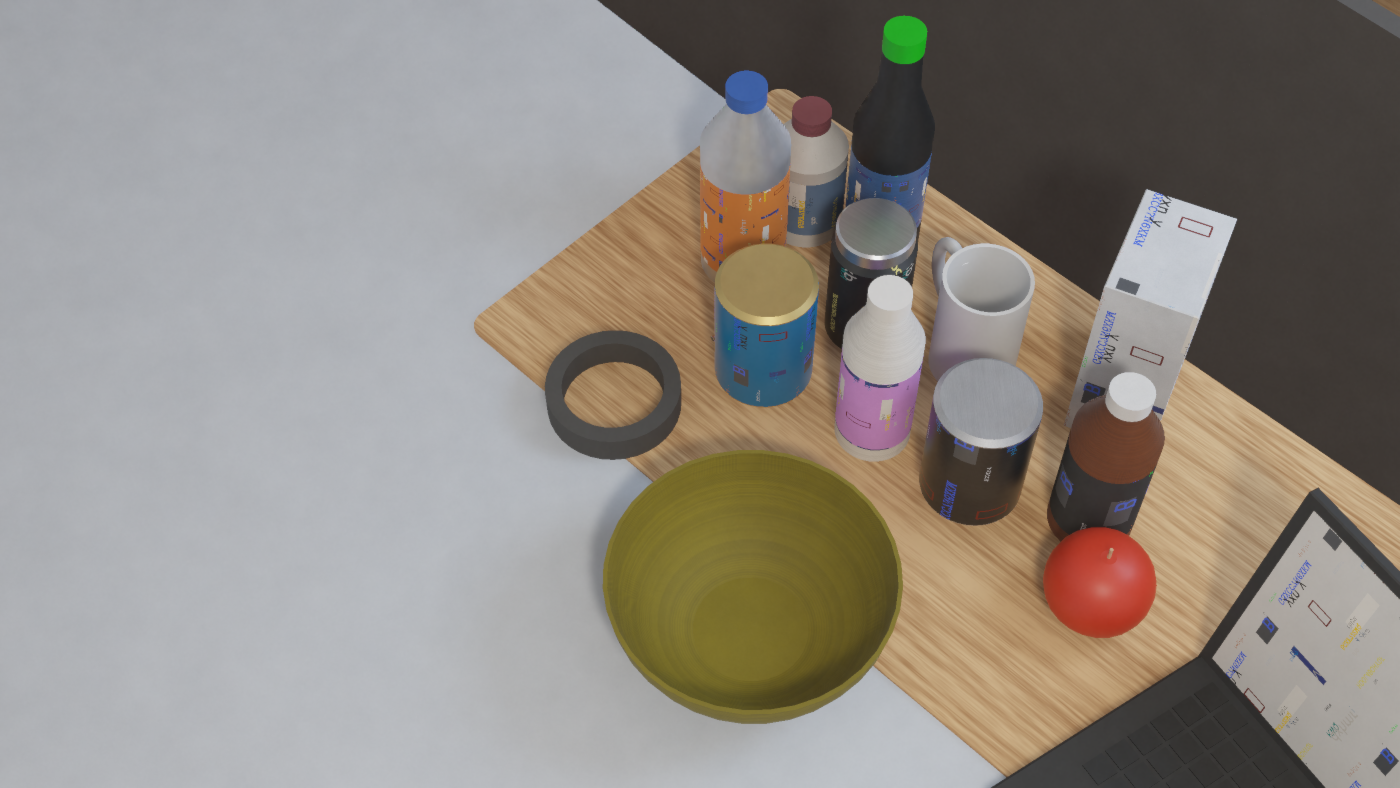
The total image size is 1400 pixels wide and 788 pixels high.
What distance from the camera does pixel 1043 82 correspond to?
1.733m

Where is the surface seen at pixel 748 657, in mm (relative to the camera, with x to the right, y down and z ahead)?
(33, 179, 1202)

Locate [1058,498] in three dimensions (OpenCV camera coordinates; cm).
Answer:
(25.0, 7.3, 123.1)

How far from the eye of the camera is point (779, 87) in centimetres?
210.9

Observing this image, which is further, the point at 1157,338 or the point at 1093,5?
the point at 1093,5

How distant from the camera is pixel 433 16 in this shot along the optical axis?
156.7 centimetres

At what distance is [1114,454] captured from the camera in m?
1.155

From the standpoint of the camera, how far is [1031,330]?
1.363m

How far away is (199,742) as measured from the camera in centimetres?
117.5

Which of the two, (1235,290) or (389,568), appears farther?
(1235,290)

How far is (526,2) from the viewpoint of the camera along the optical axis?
1.576m

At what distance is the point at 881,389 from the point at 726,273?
0.140 meters

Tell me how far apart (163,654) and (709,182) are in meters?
0.510

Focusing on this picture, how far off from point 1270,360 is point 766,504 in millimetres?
710

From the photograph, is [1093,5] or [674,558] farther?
[1093,5]

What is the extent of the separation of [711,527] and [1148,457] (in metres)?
0.301

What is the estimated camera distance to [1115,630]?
1.176m
